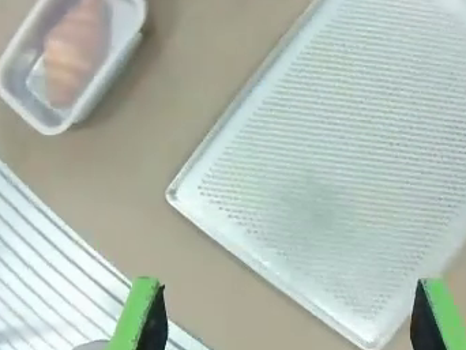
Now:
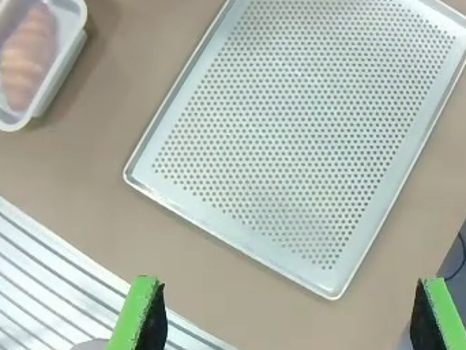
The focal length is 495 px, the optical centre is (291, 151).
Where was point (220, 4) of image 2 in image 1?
[293, 17]
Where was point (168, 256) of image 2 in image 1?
[205, 284]
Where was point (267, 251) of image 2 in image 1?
[311, 294]
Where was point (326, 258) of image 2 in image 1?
[368, 307]
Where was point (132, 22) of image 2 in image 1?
[194, 24]
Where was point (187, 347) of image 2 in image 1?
out of view
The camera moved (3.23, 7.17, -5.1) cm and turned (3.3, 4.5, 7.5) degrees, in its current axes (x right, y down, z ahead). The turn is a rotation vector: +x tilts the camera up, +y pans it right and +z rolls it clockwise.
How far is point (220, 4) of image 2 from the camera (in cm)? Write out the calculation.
In image 1: (293, 17)
Lens distortion: too large to triangulate
Depth ≈ 62.1 cm
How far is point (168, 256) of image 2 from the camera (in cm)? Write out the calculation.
In image 1: (205, 284)
Lens distortion: too large to triangulate
Depth ≈ 59.0 cm
